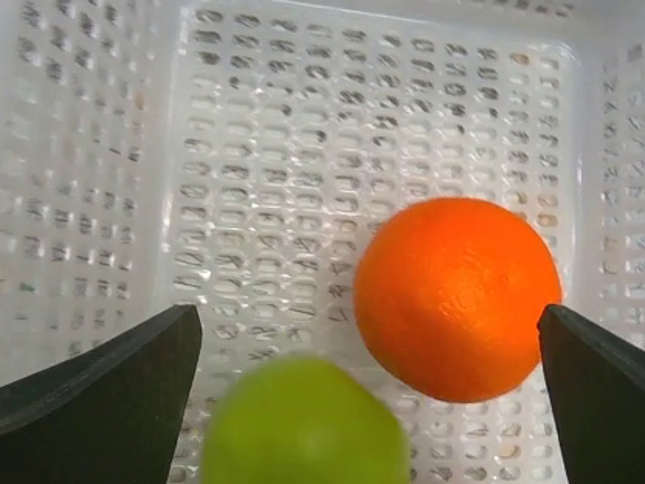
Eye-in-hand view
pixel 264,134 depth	26.5 cm
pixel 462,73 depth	28.0 cm
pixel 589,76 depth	28.9 cm
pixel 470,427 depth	26.5 cm
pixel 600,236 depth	27.5 cm
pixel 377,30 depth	27.4 cm
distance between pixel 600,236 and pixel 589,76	8.0 cm
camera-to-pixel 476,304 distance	19.5 cm
